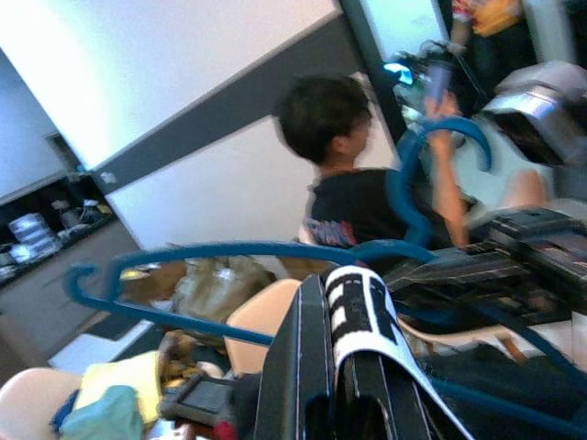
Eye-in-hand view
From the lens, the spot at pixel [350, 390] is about 6.3 centimeters away.
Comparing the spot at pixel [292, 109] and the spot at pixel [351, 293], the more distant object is the spot at pixel [292, 109].
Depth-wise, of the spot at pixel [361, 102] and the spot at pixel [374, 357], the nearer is the spot at pixel [374, 357].
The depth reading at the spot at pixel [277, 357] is 7.5 centimeters.
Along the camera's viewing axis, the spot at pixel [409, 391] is 6.3 centimeters out.
